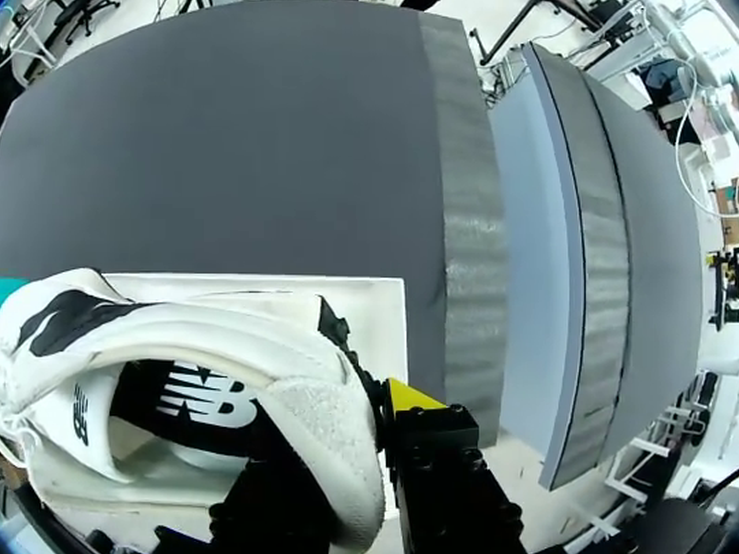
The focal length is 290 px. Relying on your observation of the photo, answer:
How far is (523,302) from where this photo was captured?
0.74m

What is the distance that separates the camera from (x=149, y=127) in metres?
0.37

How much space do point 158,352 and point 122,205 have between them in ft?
1.60

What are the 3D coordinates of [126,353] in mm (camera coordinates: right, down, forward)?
(-76, 25, 64)

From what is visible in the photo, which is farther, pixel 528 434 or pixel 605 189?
pixel 528 434

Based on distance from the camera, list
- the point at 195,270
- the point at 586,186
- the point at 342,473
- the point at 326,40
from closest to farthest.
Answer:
the point at 342,473 < the point at 195,270 < the point at 326,40 < the point at 586,186

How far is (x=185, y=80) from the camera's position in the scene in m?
0.38

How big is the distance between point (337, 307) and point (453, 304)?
23.5cm

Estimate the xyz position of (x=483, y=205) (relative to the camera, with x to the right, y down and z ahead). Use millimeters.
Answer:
(201, -124, 470)

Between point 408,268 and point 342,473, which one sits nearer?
point 342,473

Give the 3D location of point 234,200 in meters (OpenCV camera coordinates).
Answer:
(-0.205, -0.115, 0.395)

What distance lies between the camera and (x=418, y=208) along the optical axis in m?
0.45

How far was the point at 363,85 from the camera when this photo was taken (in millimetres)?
443

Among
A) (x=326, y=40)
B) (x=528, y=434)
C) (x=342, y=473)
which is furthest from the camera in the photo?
(x=528, y=434)

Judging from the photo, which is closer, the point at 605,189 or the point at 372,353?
the point at 372,353

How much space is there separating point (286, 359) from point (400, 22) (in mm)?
732

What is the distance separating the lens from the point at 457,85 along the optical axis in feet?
1.58

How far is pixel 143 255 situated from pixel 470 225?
54.6 cm

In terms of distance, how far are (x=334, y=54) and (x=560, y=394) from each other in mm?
915

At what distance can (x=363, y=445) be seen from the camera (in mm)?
70

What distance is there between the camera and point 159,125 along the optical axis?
1.216ft

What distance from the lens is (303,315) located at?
0.391ft

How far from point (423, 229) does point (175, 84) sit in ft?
1.84
